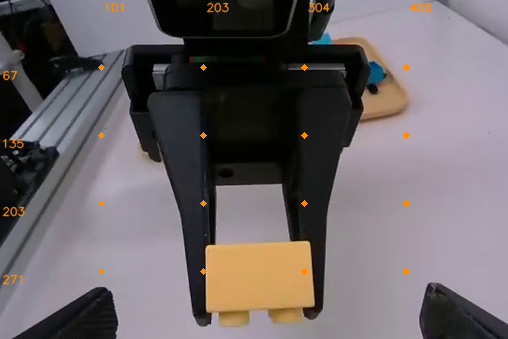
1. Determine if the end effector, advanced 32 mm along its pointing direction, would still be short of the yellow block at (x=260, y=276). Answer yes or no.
No.
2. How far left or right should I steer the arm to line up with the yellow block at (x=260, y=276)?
2 mm to the left.
